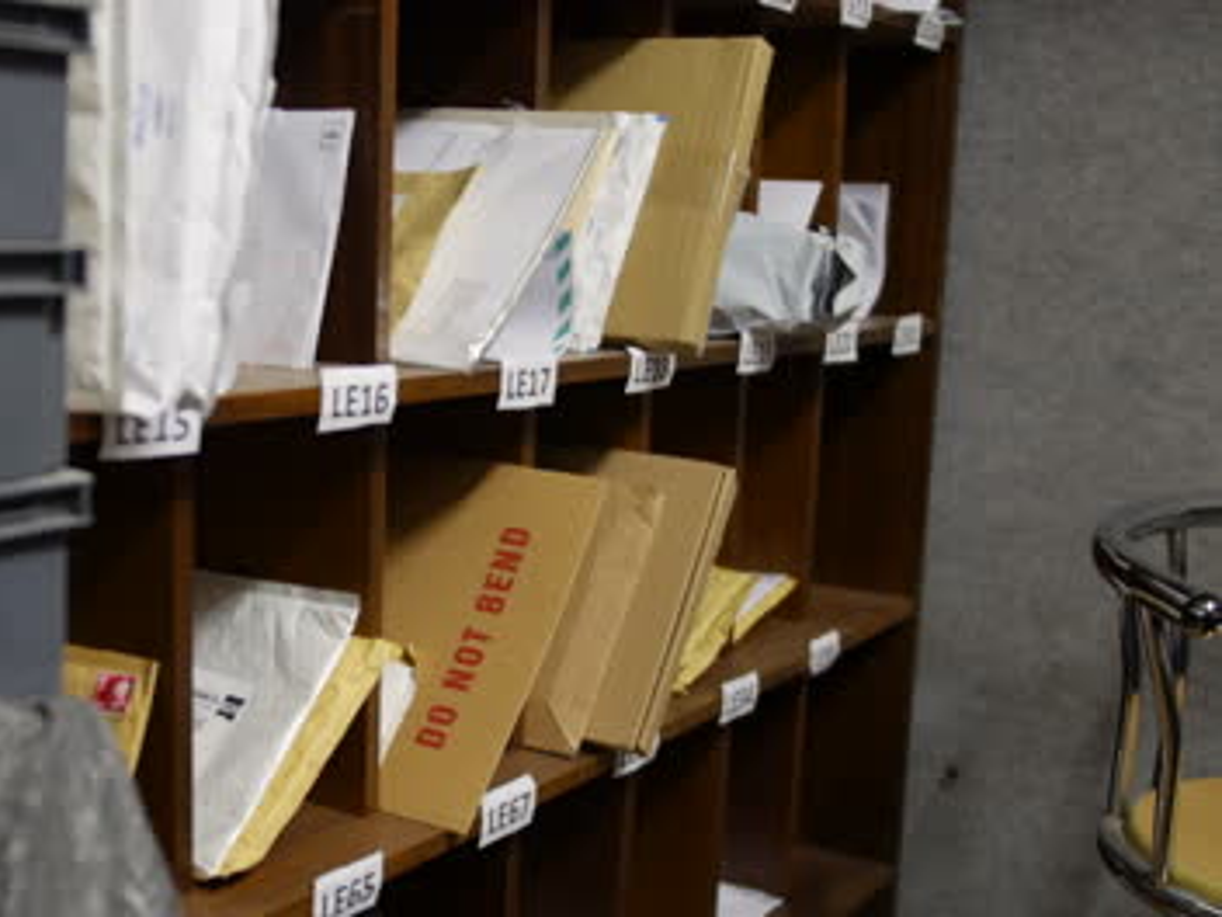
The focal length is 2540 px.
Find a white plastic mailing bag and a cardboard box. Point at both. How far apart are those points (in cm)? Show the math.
White plastic mailing bag: pixel (255, 692), depth ≈ 210.4 cm
Cardboard box: pixel (473, 616), depth ≈ 227.6 cm
Gap in the image plane ≈ 19.3 cm
Depth gap = 227.6 - 210.4 = 17.2 cm
Total distance = √(gap in the image plane² + depth gap²) = √(19.3² + 17.2²) = 25.9 cm
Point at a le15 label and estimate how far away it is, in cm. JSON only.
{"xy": [151, 435], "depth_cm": 178.3}
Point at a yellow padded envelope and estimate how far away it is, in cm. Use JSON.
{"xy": [310, 748], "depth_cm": 205.8}
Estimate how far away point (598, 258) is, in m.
2.301
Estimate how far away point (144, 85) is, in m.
1.696
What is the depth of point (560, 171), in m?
2.220
